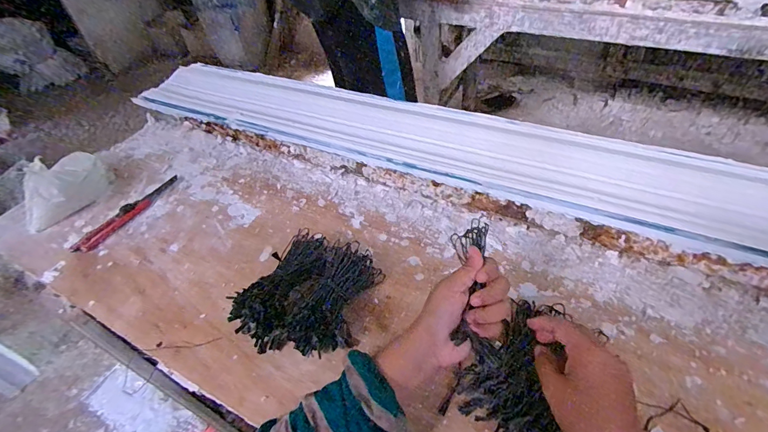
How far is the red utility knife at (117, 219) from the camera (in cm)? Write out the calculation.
Edges: (73, 252), (176, 174)
Real span parallel to the image plane: about 22.6 cm
Span in the image = sqrt((176 - 73)^2 + (252 - 174)^2) = 129 px
Focal length: about 370 px
Distance = focal length * real span / span in the image = 370 * 22.6 / 129 = 64.8 cm
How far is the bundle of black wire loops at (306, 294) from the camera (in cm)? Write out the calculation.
Edges: (228, 320), (384, 275)
Real span parallel to the image plane: about 21.1 cm
Span in the image = sqrt((384 - 228)^2 + (320 - 275)^2) = 162 px
Distance = focal length * real span / span in the image = 370 * 21.1 / 162 = 48.2 cm
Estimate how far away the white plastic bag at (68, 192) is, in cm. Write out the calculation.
Edges: (23, 178), (113, 178)
Real span parallel to the image plane: about 15.8 cm
Span in the image = 113 - 23 = 90 px
Distance = focal length * real span / span in the image = 370 * 15.8 / 90 = 65.0 cm
